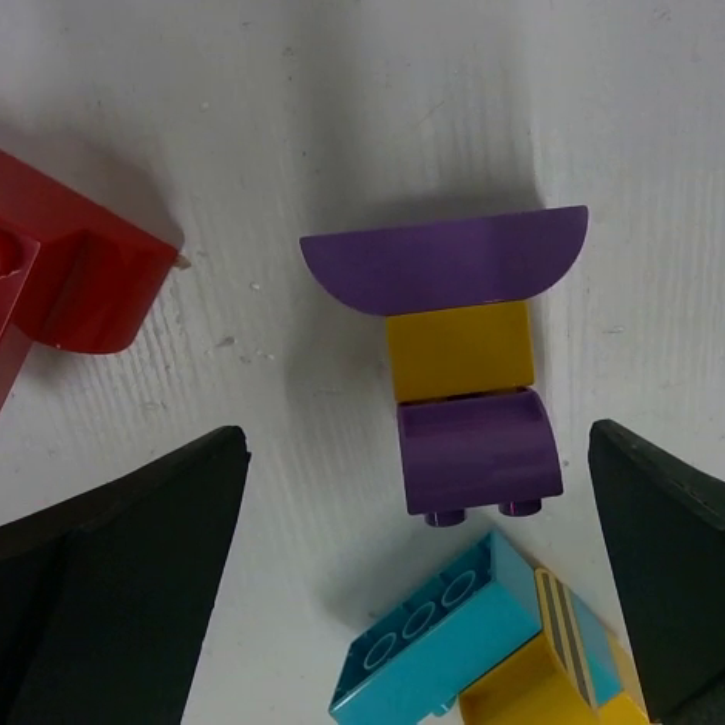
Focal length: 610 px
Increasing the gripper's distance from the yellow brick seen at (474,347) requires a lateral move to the left.
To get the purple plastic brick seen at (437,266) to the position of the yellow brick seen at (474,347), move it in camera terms 0.8 centimetres to the right, 1.8 centimetres down and 0.2 centimetres forward.
